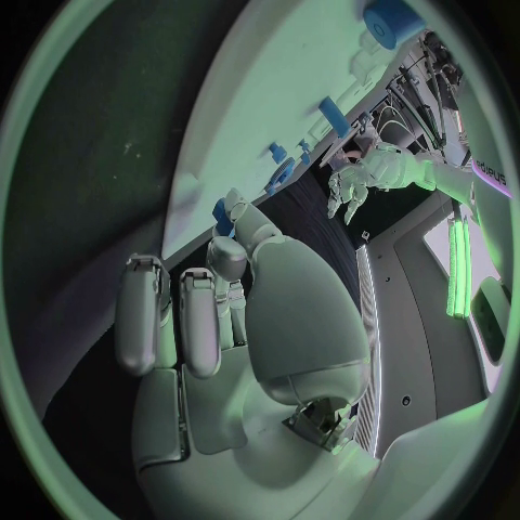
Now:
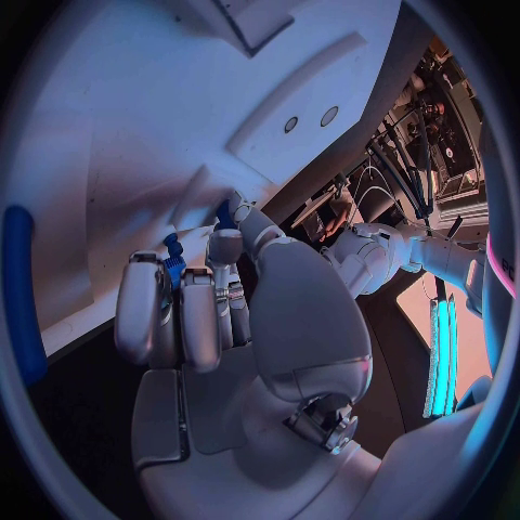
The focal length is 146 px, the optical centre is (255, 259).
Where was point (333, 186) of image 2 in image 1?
[357, 122]
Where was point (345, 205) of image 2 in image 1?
[370, 140]
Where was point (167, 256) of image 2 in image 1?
[292, 153]
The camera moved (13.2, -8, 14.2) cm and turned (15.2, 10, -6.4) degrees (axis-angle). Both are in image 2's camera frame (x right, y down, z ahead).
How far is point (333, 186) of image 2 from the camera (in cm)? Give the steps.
Same point in image 1: (357, 122)
Lens distortion: too large to triangulate
Estimated depth ≈ 128.6 cm
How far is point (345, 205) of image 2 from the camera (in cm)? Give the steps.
Same point in image 1: (370, 140)
Lens distortion: too large to triangulate
Estimated depth ≈ 150.9 cm
